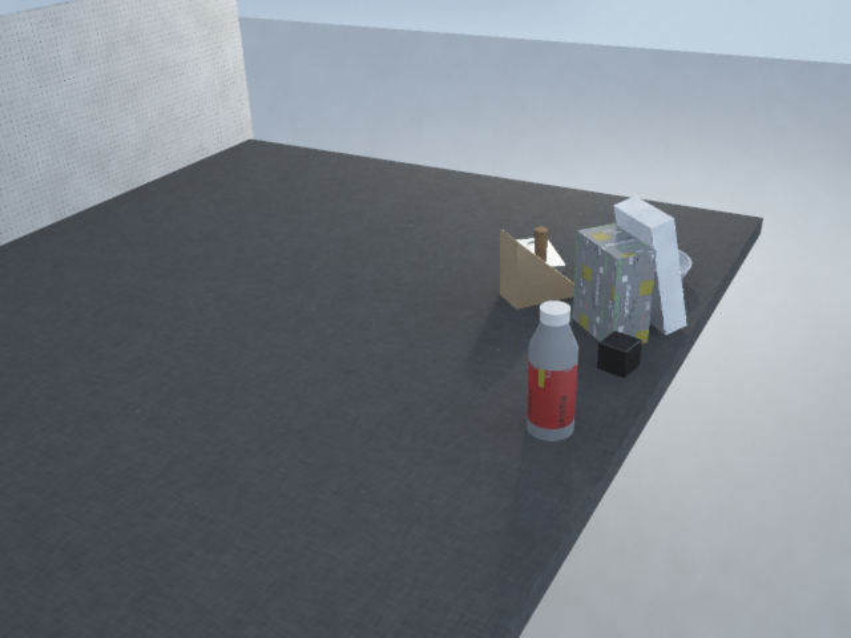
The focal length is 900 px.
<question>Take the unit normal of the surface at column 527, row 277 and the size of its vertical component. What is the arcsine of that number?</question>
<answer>~0°</answer>
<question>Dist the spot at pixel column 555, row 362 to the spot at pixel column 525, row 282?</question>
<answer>~30.8 cm</answer>
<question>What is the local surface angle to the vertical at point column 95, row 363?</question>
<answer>~90°</answer>
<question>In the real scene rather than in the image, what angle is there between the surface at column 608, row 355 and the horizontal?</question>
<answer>~90°</answer>
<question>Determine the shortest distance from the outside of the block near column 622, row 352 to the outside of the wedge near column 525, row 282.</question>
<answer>~15.9 cm</answer>
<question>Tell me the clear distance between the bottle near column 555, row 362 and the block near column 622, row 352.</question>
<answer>~10.8 cm</answer>
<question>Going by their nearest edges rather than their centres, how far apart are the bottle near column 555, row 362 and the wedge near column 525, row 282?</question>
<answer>~24.8 cm</answer>
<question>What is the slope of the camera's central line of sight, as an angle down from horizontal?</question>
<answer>~28°</answer>
